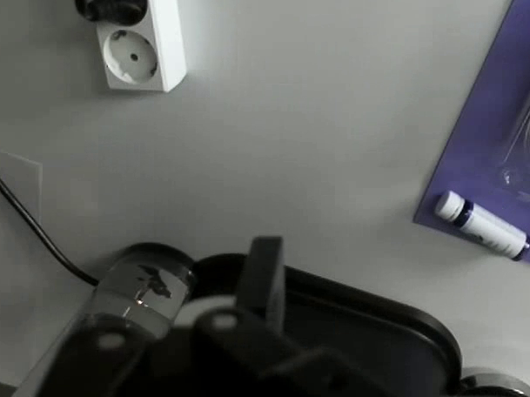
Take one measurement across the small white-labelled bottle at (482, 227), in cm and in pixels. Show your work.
Actual size ≈ 8.1 cm
Opposite edges: (437, 202), (526, 252)
Size in the image = sqrt((526 - 437)^2 + (252 - 202)^2) = 102 px
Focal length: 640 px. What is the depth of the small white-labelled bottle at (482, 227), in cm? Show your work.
Distance = focal length * actual size / size in the image = 640 * 8.1 / 102 = 50.8 cm
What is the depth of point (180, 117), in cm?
52.1
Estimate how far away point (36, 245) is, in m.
0.627
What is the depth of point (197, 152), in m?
0.534
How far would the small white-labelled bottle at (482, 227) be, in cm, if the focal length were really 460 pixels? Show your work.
Distance = focal length * actual size / size in the image = 460 * 8.1 / 102 = 36.5 cm
